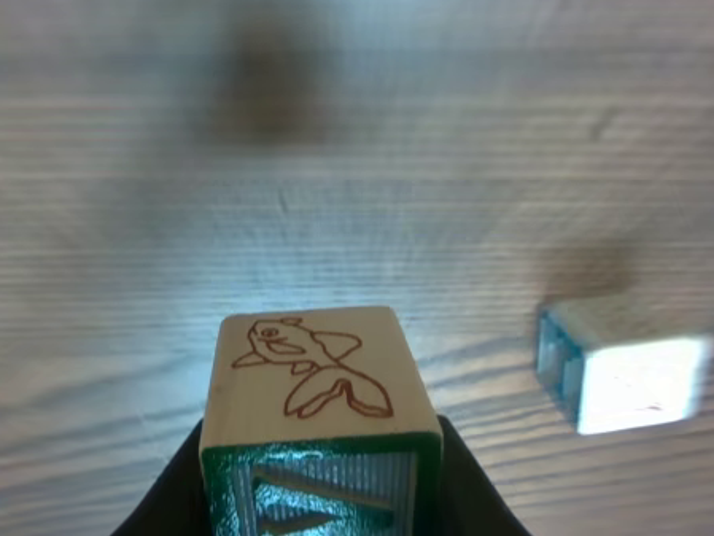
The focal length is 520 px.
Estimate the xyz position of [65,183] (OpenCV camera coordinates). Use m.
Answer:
(-0.080, -0.023, 0.135)

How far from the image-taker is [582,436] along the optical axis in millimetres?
200

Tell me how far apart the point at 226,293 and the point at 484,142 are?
0.286 feet

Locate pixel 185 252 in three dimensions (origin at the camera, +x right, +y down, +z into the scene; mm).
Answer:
(-51, -5, 148)

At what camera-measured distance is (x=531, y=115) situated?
5.78 inches

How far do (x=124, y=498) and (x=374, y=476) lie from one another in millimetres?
155

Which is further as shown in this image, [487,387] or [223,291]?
[487,387]

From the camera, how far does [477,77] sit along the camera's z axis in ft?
0.460

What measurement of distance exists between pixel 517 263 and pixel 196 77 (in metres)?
0.109

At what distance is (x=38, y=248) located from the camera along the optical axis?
0.142m

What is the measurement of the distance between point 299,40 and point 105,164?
0.202ft

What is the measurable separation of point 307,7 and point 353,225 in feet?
0.195

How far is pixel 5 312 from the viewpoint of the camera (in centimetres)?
14.8

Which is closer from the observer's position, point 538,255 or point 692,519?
point 538,255

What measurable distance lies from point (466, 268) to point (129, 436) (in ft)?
0.418

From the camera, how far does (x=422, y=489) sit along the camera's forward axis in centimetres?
7.2

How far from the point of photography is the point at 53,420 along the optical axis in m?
0.166

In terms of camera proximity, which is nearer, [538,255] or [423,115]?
[423,115]

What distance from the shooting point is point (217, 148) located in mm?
138

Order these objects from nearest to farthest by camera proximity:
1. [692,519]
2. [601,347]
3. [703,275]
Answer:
[601,347], [703,275], [692,519]

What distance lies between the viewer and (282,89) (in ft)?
0.440

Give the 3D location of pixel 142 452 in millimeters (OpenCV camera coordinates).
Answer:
(-76, 65, 177)

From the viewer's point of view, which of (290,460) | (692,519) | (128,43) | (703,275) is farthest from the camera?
(692,519)
